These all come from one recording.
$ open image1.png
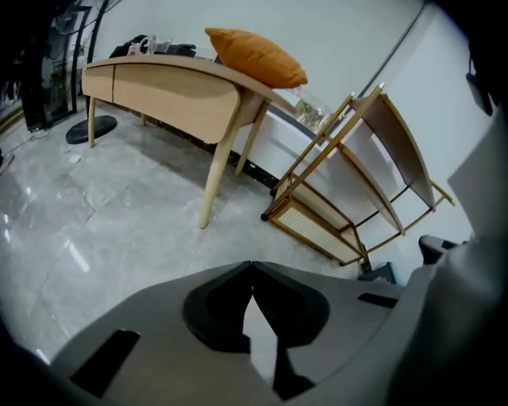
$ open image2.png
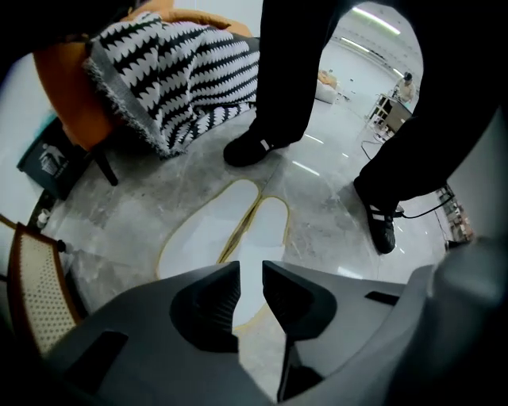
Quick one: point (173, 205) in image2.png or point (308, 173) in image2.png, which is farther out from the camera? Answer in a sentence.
Between point (308, 173) in image2.png and point (173, 205) in image2.png, the more distant from the lens is point (308, 173) in image2.png.
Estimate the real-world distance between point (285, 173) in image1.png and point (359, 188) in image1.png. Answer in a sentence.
The Euclidean distance from point (285, 173) in image1.png to point (359, 188) in image1.png measures 516 mm.
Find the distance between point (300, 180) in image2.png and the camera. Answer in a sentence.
The z-distance from the camera to point (300, 180) in image2.png is 336 mm.
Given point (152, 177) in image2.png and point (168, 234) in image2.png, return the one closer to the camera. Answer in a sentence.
Looking at point (152, 177) in image2.png and point (168, 234) in image2.png, the camera sits closer to point (168, 234) in image2.png.
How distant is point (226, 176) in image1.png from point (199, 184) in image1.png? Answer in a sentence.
The distance from point (199, 184) in image1.png to point (226, 176) in image1.png is 185 mm.
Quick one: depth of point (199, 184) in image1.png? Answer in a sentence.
Measured from the camera, point (199, 184) in image1.png is 550 mm away.
